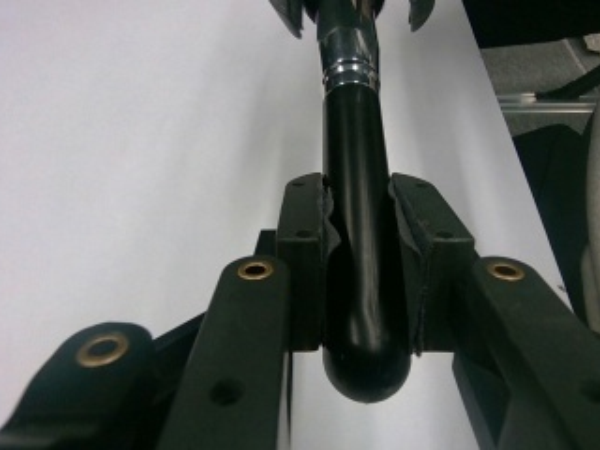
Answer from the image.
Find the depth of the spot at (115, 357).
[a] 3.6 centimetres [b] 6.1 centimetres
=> [b] 6.1 centimetres
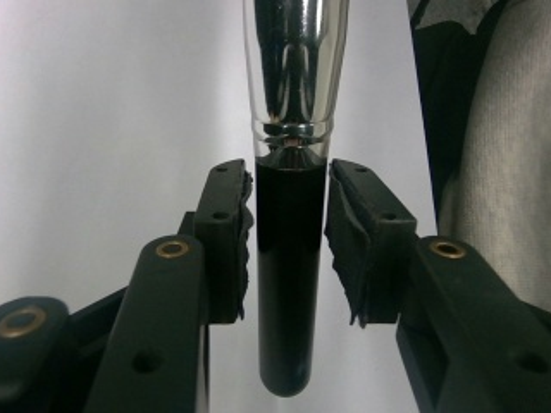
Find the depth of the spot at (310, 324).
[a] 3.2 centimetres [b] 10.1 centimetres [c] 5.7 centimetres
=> [b] 10.1 centimetres
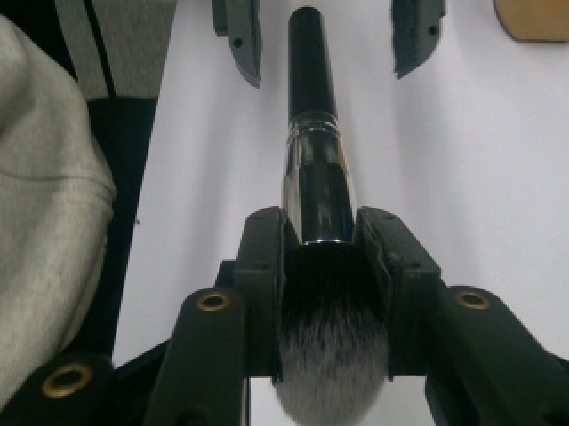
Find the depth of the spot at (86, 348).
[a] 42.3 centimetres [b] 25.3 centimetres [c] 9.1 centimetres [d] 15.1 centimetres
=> [b] 25.3 centimetres
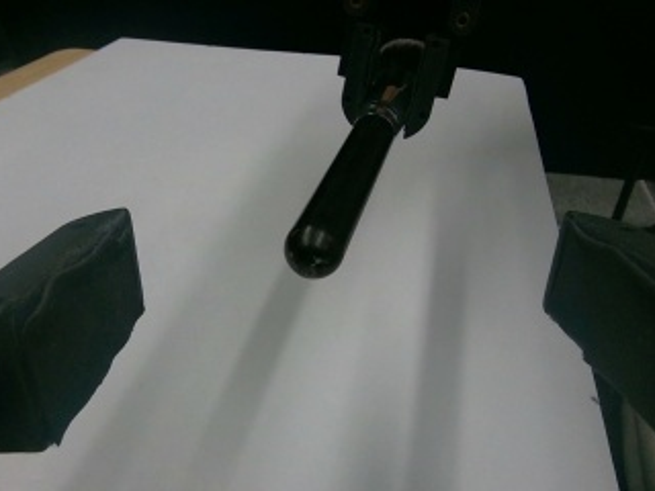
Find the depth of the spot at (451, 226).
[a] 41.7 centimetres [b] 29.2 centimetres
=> [b] 29.2 centimetres
